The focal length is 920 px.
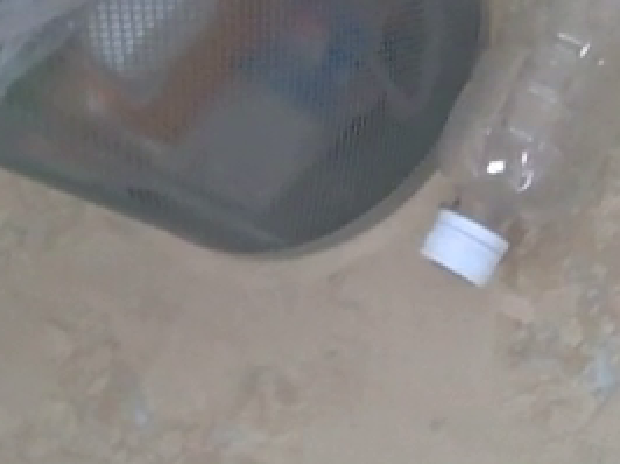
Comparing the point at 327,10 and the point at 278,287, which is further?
the point at 278,287

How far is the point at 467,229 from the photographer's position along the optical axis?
361 millimetres

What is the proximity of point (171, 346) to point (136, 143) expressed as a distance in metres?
0.18

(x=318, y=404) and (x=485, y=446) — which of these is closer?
(x=485, y=446)

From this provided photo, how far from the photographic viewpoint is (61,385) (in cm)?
49.1

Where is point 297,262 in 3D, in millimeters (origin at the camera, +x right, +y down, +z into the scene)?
(-6, 14, 446)

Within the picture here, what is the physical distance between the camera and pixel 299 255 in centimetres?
44.6

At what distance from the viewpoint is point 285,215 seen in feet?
1.29

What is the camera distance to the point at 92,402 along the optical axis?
0.48 m

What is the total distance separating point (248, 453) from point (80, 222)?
0.565 feet

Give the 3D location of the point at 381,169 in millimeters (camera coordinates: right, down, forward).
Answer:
(30, -27, 393)

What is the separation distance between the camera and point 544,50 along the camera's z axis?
0.35 m

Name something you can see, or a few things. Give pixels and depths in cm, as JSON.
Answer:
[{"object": "white cap", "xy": [465, 245], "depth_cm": 36.1}]

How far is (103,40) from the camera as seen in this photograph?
0.25 metres

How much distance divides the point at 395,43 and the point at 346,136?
0.133ft

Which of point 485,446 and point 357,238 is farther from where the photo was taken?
point 357,238

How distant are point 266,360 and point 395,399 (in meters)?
0.07

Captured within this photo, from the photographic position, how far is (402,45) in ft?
1.16
